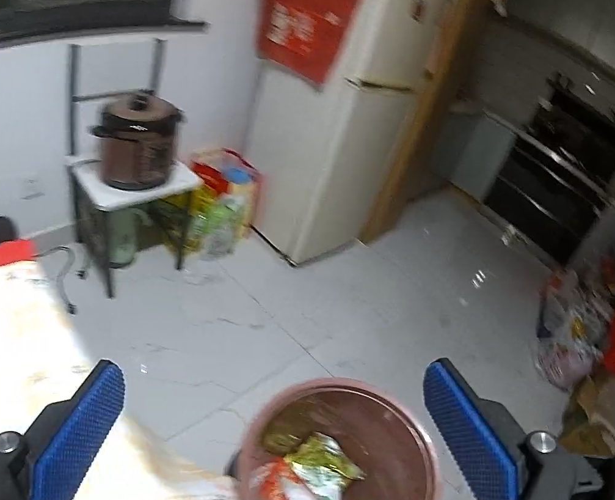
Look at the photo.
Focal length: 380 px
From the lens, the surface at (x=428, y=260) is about 211.0 centimeters away.
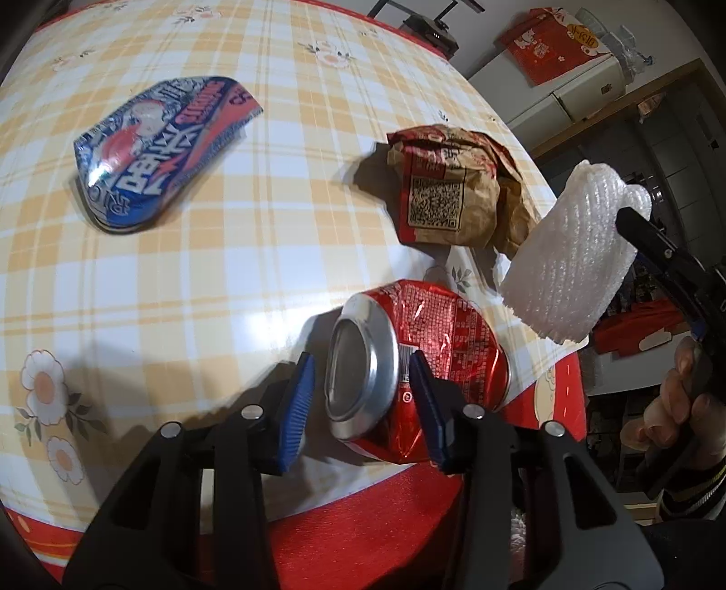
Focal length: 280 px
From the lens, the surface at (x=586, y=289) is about 12.2 centimeters away.
